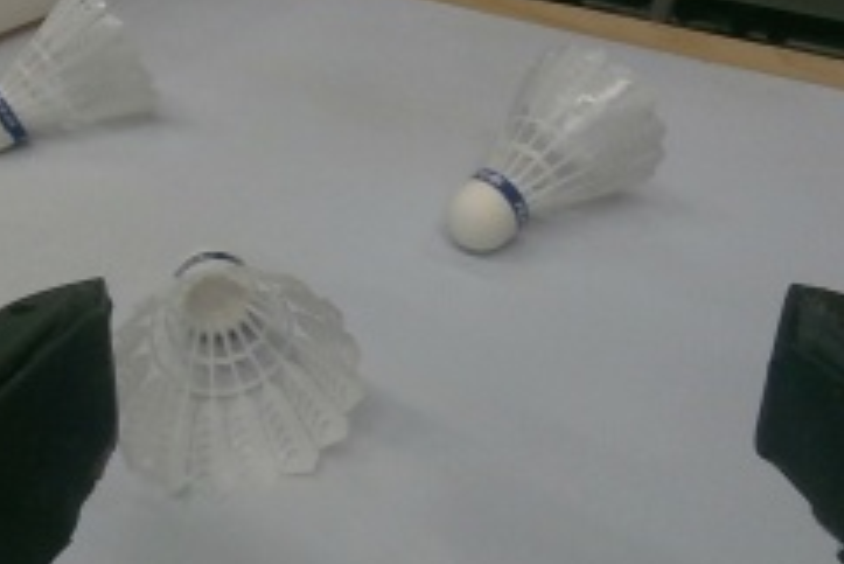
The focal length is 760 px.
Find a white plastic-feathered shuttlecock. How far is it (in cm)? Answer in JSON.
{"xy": [75, 82], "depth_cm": 32.0}
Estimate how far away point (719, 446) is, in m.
0.21
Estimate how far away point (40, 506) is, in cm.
7.5
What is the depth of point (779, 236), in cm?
28.9
